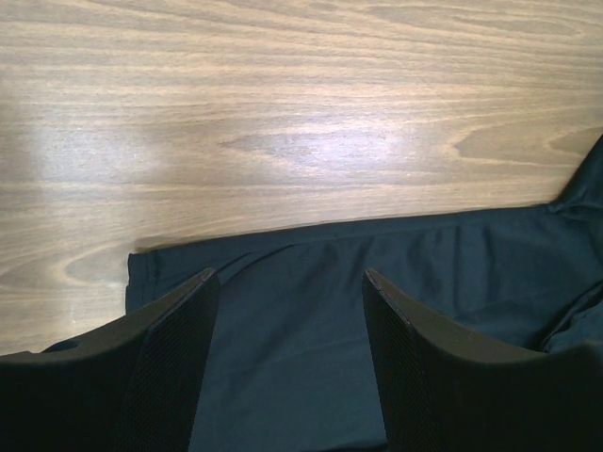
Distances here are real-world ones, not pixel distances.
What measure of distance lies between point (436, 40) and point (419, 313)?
25.8cm

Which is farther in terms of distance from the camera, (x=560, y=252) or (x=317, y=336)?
(x=560, y=252)

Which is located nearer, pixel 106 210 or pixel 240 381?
pixel 106 210

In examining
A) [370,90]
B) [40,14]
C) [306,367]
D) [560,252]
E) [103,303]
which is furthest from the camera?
[560,252]

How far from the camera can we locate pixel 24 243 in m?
0.22

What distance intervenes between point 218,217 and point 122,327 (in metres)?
0.17

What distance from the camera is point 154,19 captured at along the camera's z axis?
21.9cm

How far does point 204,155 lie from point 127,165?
0.05 meters

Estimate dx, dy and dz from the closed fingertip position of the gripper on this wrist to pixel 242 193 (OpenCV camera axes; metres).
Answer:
(-0.036, -0.045, 0.108)

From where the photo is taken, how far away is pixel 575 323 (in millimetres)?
395

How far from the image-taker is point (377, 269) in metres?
0.30

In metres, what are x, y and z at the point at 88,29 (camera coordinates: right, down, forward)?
(-0.124, -0.115, 0.209)

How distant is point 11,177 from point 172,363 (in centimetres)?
18.9

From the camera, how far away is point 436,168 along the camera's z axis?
0.30m

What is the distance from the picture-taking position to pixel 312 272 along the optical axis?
0.28 m

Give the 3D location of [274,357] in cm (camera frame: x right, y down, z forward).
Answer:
(-2.3, 10.0, 28.9)

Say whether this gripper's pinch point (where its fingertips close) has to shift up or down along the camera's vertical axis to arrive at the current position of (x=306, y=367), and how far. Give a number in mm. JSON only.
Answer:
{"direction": "down", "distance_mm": 93}

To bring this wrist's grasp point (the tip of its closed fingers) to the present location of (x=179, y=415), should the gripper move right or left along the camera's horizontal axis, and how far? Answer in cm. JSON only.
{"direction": "left", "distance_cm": 2.9}

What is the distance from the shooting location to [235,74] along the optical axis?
24.0 cm

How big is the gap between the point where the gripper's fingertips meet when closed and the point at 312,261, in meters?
0.13

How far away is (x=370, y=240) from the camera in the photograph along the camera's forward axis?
295mm

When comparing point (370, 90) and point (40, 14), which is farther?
point (370, 90)

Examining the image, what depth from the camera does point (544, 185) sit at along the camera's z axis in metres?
0.35

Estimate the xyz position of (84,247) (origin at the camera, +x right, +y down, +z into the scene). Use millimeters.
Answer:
(-140, 11, 232)

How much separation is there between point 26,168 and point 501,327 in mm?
412

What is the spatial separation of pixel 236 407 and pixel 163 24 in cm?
27.4

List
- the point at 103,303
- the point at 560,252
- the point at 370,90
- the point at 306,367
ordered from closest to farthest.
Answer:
1. the point at 103,303
2. the point at 370,90
3. the point at 306,367
4. the point at 560,252
